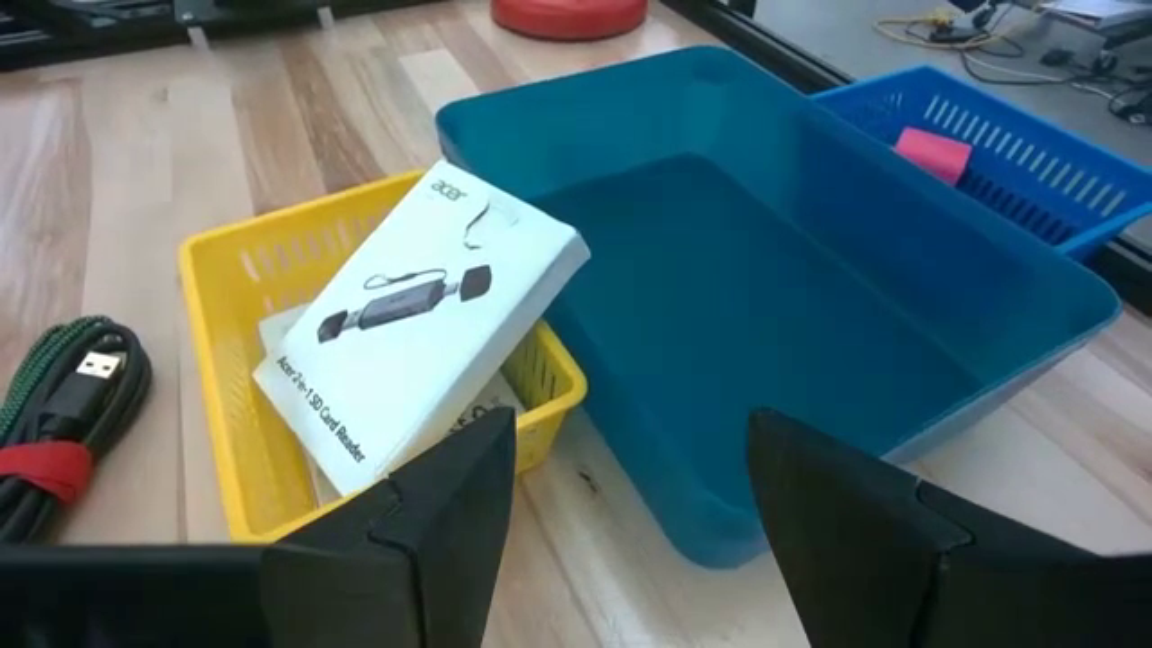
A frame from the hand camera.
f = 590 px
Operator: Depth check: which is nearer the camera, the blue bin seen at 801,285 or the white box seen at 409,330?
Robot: The white box
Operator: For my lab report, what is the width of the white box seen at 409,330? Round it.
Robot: About 0.12 m
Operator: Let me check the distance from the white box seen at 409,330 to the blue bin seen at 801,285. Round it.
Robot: About 0.21 m
